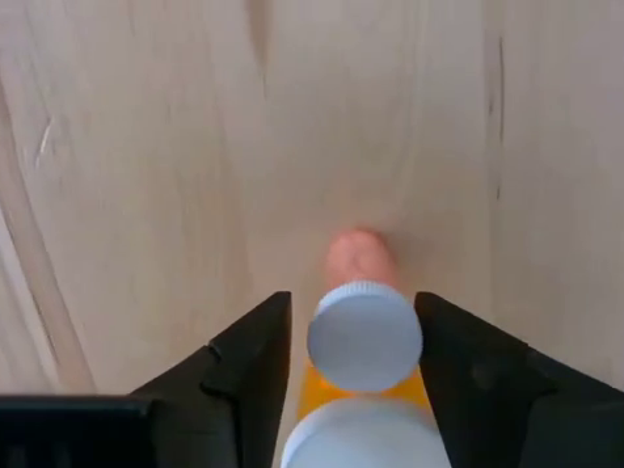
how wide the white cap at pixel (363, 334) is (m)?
Best guess: 0.026 metres.
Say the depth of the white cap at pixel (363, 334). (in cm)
About 9.7 centimetres from the camera.
